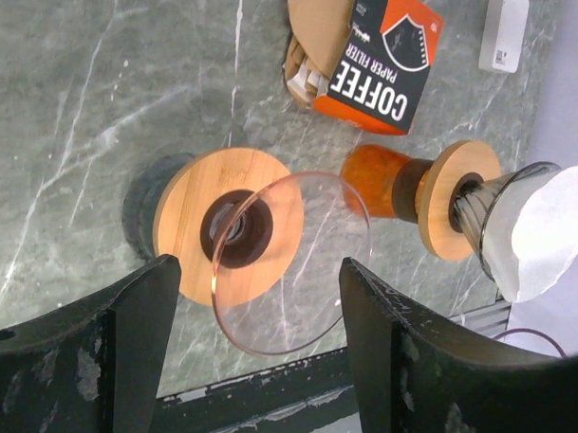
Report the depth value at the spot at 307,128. 44.8 cm.
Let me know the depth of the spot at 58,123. 31.0 cm.
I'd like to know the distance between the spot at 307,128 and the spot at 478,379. 41.5 cm.
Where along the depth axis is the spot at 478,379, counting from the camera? 4.9 cm.
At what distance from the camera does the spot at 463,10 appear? 55.6 cm.
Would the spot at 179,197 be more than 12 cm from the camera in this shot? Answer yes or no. Yes.
